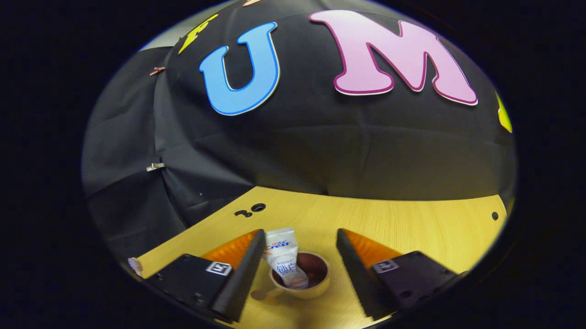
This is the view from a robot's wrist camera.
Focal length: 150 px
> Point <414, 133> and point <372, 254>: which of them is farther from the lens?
point <414, 133>
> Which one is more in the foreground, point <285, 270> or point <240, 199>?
point <285, 270>
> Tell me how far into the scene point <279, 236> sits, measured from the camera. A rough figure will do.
134 millimeters
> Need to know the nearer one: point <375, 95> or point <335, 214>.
point <375, 95>
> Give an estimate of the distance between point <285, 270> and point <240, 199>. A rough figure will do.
477 millimeters
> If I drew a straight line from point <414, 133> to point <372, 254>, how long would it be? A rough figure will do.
293 millimeters
